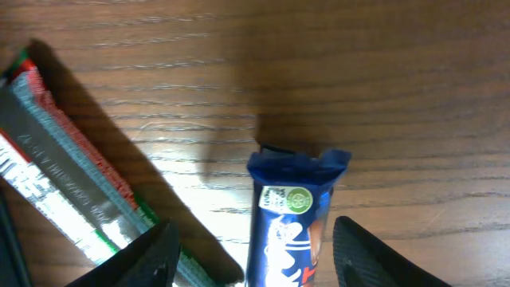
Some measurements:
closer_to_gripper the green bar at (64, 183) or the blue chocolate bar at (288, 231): blue chocolate bar
